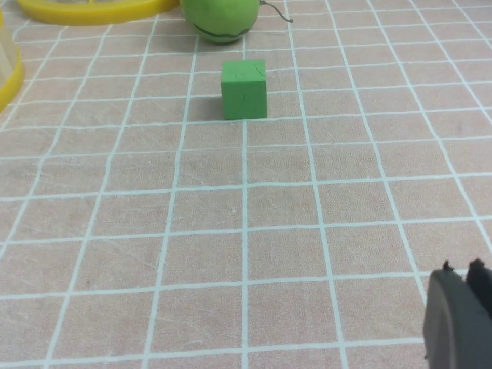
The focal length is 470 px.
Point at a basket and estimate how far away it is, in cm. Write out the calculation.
Pixel: (77, 12)
Opposite edges: (23, 10), (167, 10)
Apparent size = 167 − 23 = 144 px
Physical size ≈ 15.9 cm
Depth = focal length × physical size / apparent size = 470 × 15.9 / 144 = 51.9 cm
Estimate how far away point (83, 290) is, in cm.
26.3
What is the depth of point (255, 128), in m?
0.368
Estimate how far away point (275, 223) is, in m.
0.296
